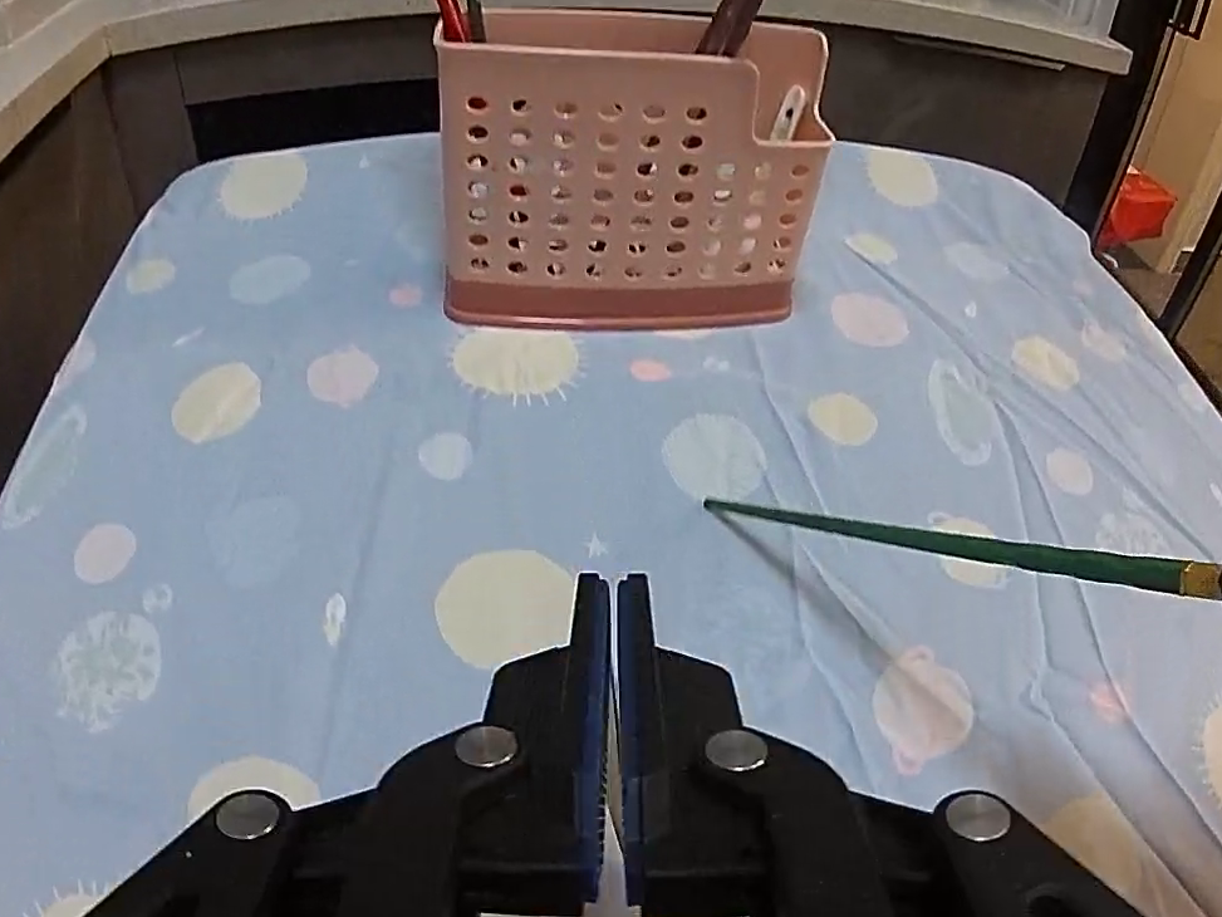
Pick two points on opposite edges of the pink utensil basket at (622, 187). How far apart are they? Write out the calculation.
Real size ≈ 16.0 cm
Opposite edges: (630, 328), (635, 12)
Apparent size = √((635 - 630)² + (328 - 12)²) = 316 px
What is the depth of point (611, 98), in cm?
31.0
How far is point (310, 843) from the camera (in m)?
0.065
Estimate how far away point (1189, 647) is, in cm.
26.9
